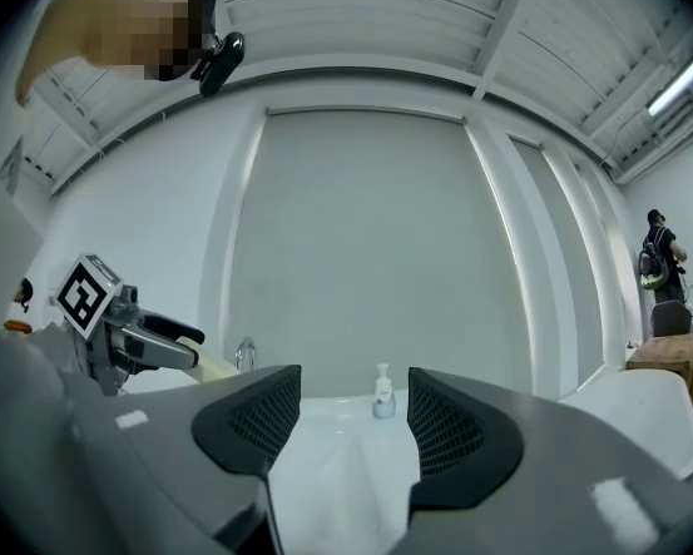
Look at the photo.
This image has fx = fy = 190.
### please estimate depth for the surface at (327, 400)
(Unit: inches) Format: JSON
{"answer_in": 21.3}

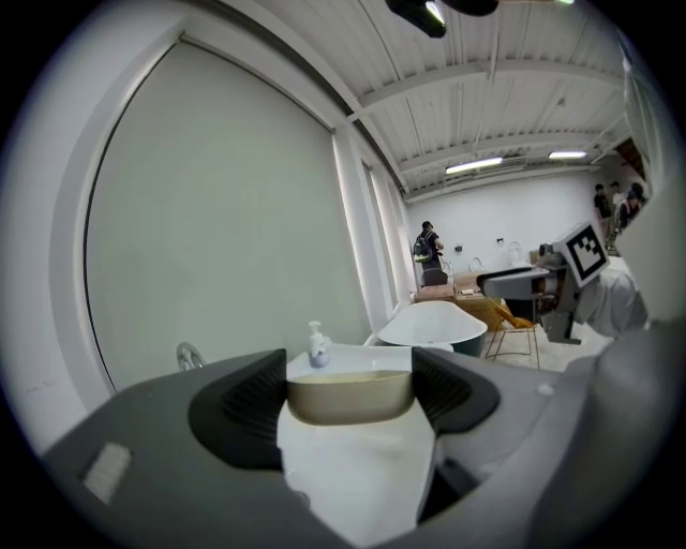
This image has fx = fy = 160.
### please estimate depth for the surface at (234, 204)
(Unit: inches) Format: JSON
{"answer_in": 21.3}

